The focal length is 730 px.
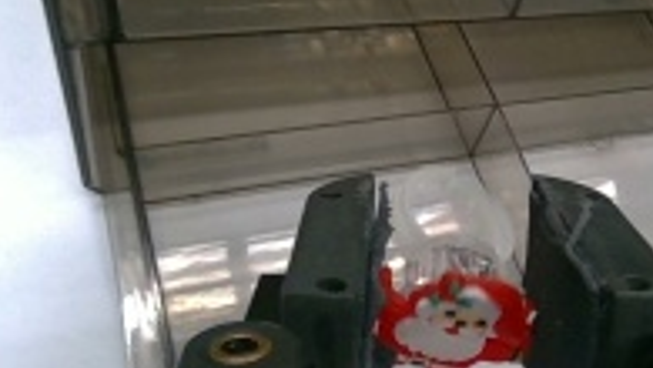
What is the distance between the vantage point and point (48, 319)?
13.4cm

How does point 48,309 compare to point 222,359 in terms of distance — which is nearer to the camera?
point 222,359

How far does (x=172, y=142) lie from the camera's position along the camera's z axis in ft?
0.517

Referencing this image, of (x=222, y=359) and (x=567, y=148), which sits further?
(x=567, y=148)

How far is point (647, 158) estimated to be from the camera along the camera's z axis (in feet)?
0.571

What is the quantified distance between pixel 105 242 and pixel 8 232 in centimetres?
1.8

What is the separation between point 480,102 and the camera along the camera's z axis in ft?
0.574

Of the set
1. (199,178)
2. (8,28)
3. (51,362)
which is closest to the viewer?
(51,362)

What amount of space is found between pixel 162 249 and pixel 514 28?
0.108m

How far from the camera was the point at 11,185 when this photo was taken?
150mm

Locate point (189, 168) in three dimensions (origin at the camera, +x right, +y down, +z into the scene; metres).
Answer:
(-0.028, -0.003, 0.155)

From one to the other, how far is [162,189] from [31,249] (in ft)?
0.087

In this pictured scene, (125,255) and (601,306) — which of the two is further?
(125,255)

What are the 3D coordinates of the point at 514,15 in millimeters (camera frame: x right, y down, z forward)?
(36, -32, 139)

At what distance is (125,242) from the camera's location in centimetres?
14.4

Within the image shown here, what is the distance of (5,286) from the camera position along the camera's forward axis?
0.137 meters

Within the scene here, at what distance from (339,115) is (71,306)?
0.228 ft

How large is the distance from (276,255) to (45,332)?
0.143 ft

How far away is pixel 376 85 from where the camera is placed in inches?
6.83

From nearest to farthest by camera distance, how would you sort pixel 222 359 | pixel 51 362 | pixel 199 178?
pixel 222 359
pixel 51 362
pixel 199 178

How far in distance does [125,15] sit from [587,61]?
0.122 meters

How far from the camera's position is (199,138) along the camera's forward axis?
15.9 centimetres

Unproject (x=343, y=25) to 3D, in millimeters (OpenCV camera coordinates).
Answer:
(3, -28, 131)
